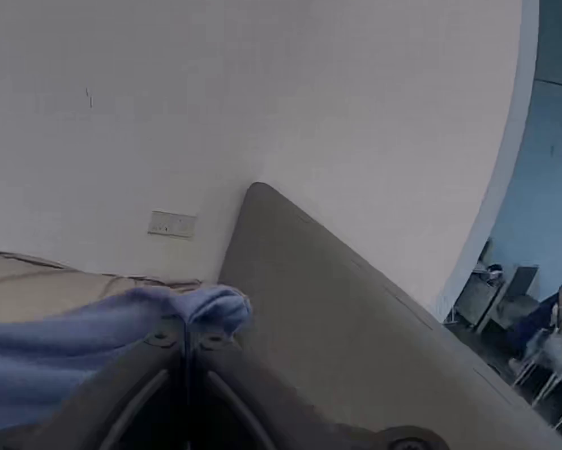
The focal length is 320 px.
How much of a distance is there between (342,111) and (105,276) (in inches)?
39.85

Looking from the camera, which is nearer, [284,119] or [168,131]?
[168,131]

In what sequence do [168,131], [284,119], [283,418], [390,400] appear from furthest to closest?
[284,119] > [168,131] > [390,400] > [283,418]

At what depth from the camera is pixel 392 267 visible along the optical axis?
2.265 ft

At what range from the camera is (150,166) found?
1.012m

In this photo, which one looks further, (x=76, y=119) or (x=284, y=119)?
(x=284, y=119)

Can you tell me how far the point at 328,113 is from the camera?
3.062ft

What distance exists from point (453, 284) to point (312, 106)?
0.686 m

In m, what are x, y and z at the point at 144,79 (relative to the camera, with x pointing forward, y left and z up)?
(0.880, 0.418, 0.465)

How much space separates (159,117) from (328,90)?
55.3 centimetres

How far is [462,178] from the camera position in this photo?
0.575 metres

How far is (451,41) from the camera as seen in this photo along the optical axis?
58.2 centimetres

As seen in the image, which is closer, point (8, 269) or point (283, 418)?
point (283, 418)

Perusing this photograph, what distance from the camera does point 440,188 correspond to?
615 mm

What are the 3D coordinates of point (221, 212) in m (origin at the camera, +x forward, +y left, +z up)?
(1.212, 0.225, 0.048)

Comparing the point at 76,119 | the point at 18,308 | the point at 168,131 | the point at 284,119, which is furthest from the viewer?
the point at 284,119

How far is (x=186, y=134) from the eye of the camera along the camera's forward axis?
1.022 meters

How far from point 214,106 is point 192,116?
86mm

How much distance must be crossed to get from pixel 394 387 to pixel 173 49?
3.518 ft

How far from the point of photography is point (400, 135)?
2.329ft

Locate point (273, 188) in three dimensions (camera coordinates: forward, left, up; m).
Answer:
(1.121, 0.026, 0.126)

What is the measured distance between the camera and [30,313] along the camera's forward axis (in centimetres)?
74.2

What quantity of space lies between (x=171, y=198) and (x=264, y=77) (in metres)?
0.547
